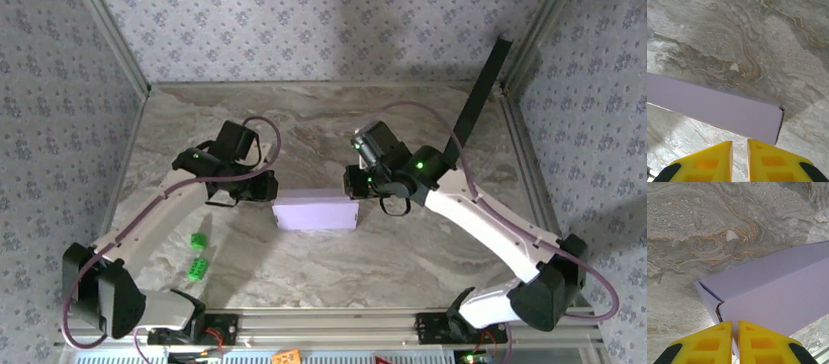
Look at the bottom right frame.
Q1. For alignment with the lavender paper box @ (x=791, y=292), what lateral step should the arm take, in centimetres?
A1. 4.4cm to the right.

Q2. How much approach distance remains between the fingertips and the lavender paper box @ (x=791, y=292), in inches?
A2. Approx. 1.2in.

